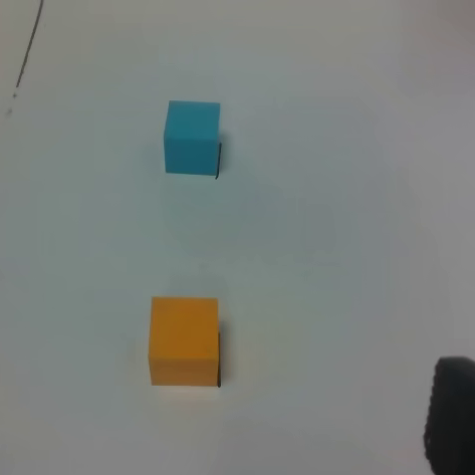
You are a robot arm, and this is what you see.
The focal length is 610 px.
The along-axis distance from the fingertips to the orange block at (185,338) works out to 210 millimeters.
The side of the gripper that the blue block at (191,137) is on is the right.
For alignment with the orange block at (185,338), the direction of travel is right.
